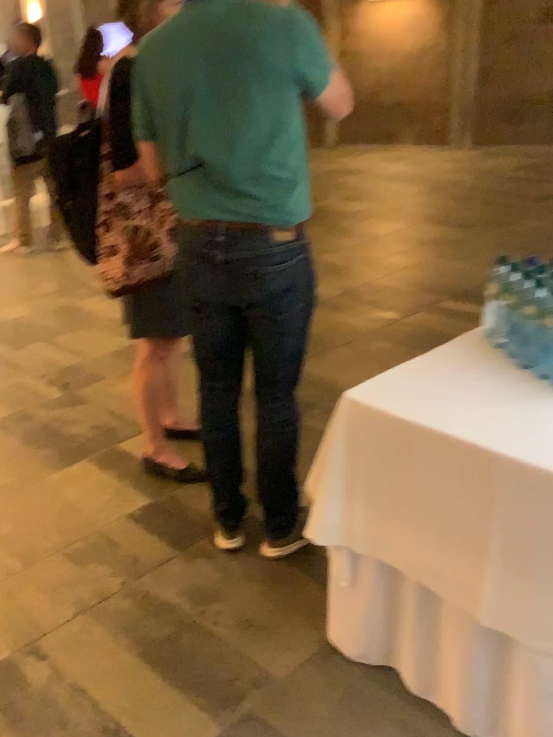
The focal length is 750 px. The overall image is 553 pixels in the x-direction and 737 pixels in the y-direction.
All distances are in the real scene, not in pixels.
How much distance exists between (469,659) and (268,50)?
145cm

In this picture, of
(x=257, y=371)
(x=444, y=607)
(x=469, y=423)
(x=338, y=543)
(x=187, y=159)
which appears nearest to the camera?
(x=469, y=423)

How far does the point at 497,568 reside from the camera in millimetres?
1511

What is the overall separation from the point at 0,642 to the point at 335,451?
1060 mm

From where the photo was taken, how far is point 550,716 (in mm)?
1557

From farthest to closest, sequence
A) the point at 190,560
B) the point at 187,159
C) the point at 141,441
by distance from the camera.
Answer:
the point at 141,441
the point at 190,560
the point at 187,159

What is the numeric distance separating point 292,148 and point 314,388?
693 millimetres

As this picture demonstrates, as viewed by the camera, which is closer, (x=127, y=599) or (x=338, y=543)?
(x=338, y=543)

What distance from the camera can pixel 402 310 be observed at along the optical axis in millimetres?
4248

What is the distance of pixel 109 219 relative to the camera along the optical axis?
2.30 metres

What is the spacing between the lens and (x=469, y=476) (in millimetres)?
1506

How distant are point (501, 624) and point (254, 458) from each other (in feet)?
3.02

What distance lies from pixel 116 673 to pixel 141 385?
5.67ft

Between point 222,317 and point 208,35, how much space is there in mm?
794

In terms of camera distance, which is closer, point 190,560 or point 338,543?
point 338,543

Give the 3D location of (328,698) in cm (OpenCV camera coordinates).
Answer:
(13, 80, 180)

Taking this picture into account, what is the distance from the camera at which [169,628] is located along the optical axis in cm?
204

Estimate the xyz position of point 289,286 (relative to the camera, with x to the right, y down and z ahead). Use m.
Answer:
(0.03, -0.21, 1.96)

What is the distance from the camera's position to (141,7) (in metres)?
2.36

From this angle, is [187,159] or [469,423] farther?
[187,159]

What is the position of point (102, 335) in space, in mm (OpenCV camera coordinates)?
(-968, -183, 4169)

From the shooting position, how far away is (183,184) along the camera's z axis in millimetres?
2066

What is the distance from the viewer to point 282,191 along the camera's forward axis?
1.86 meters
